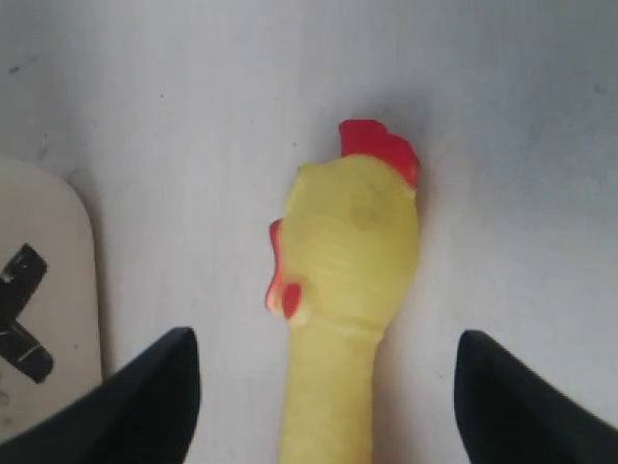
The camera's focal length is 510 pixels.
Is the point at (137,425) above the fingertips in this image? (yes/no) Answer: No.
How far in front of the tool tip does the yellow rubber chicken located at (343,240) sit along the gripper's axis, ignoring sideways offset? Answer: Measured along the approach axis, the fingertips are short of the yellow rubber chicken located at (343,240) by 33 mm.
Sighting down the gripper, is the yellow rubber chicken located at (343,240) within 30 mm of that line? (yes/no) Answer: yes
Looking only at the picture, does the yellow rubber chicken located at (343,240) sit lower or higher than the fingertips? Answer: In the picture, the yellow rubber chicken located at (343,240) appears higher than the fingertips.
